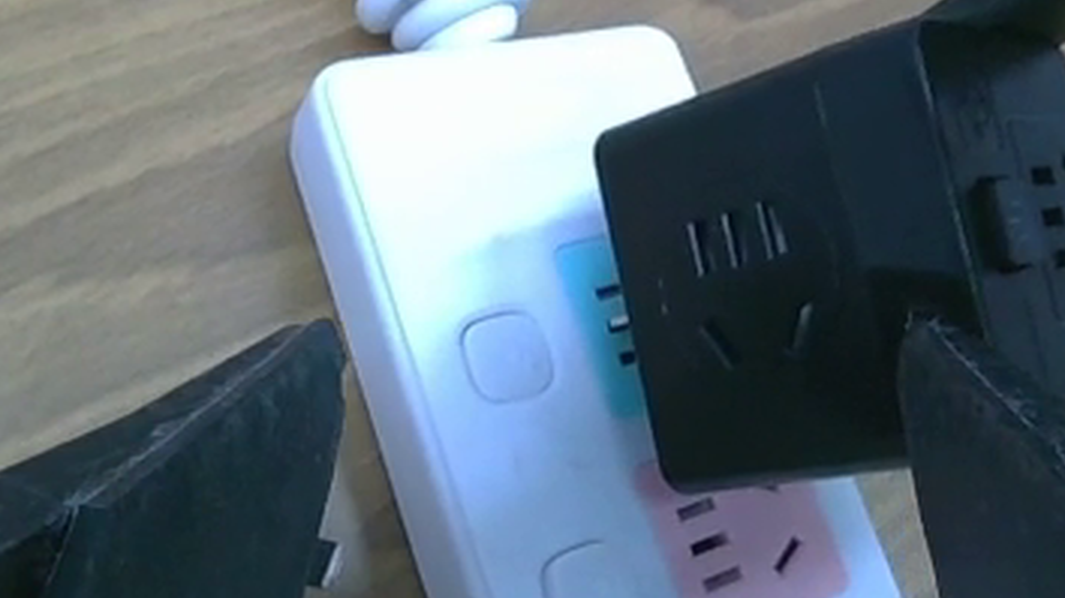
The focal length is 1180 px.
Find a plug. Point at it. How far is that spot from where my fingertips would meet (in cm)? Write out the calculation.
Where the fingertips would meet: pixel (621, 346), depth ≈ 14.9 cm
Plug: pixel (861, 187), depth ≈ 16.0 cm
Forward = object depth − fingertip depth = 16.0 − 14.9 = 1.1 cm
Right of the fingertips ≈ 3.2 cm
Down from the fingertips ≈ -2.0 cm
Straight-line distance = √(forward² + right² + down²) = √(1.1² + 3.2² + (-2.0)²) = 3.9 cm
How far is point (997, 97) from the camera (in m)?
0.169
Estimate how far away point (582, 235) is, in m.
0.218
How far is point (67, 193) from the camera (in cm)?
20.9
